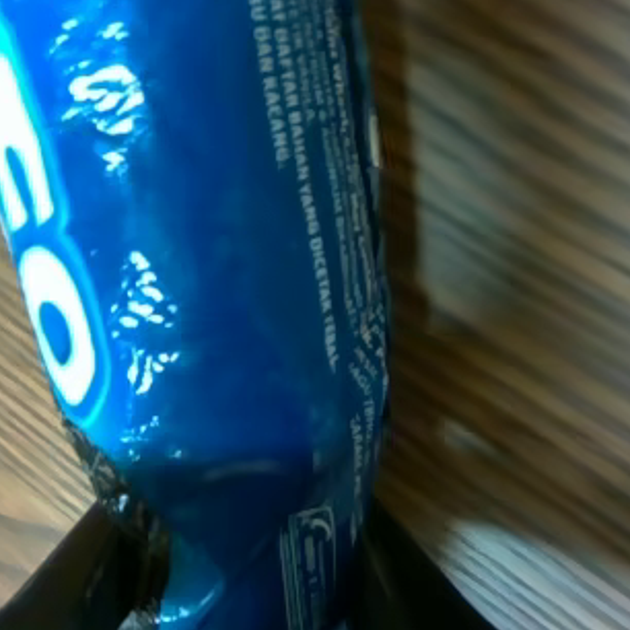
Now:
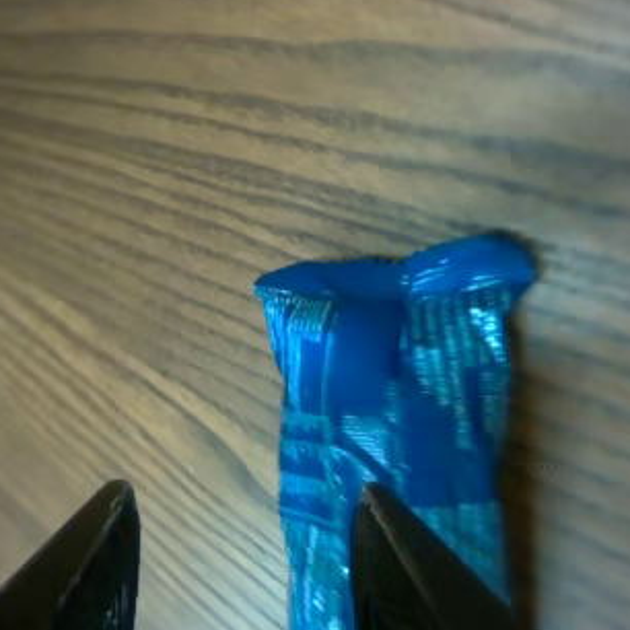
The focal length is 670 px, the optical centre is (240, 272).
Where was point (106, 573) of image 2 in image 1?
on the gripper
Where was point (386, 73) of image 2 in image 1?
out of view
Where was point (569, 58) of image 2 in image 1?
out of view
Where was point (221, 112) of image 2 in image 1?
out of view
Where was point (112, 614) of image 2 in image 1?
on the gripper
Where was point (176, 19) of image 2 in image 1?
out of view
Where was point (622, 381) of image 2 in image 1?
out of view
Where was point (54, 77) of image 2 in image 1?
out of view
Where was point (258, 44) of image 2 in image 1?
out of view
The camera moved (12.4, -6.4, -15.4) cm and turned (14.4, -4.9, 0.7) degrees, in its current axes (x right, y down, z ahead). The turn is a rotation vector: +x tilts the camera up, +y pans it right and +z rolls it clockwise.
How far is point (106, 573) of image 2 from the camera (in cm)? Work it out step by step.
In image 1: it moves with the camera, so can't triangulate
Depth by eye ≈ 7.8 cm
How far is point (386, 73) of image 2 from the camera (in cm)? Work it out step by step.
In image 1: out of view, so can't triangulate
Depth by eye ≈ 16.7 cm
